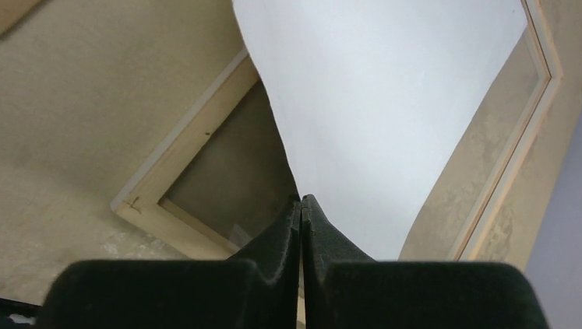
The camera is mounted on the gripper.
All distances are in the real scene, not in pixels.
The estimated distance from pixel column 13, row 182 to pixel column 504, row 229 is 0.511 m.
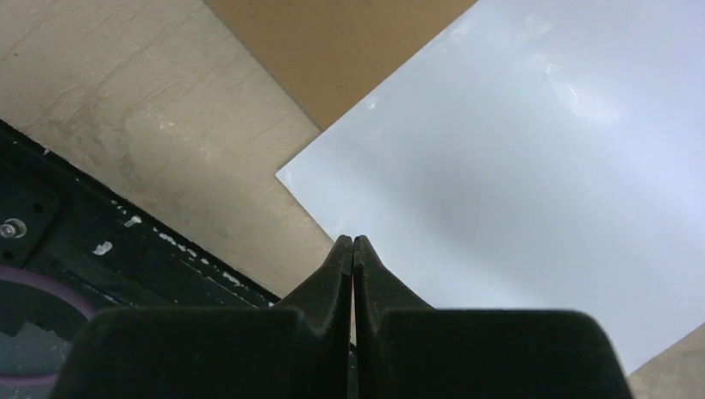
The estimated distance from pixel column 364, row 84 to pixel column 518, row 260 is 0.167 m.
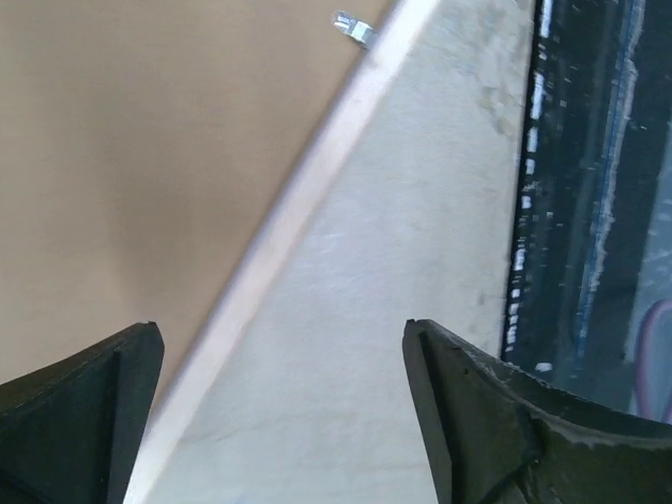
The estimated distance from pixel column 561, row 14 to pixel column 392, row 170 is 0.128 m.
